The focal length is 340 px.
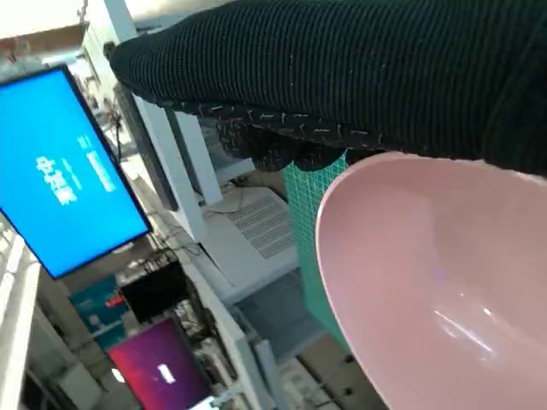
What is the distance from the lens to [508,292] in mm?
163

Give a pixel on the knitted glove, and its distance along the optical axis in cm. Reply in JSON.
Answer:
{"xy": [359, 69], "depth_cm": 6.0}

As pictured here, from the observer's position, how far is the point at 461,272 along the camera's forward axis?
17.5 cm

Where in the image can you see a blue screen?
(60,171)

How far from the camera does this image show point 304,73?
0.211ft

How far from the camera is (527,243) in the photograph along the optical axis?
140 mm

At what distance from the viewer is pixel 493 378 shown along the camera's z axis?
0.555ft

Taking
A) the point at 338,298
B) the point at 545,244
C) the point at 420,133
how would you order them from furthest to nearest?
the point at 338,298 → the point at 545,244 → the point at 420,133

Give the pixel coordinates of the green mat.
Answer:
[303, 196]

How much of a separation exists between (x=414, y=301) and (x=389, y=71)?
16.3 cm

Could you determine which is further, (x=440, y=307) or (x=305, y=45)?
(x=440, y=307)

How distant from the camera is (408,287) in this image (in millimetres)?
186

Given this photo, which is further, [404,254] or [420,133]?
[404,254]

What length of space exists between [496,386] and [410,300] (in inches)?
2.09

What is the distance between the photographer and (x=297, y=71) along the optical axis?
0.212 feet

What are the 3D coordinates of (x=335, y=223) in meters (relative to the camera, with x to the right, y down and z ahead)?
(0.029, 0.009, 0.157)

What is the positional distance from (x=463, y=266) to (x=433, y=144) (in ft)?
0.457

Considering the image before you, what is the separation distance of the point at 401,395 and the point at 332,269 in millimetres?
80

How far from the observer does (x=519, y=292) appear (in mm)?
158

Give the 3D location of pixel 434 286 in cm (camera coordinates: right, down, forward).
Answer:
(8.8, 4.5, 18.6)
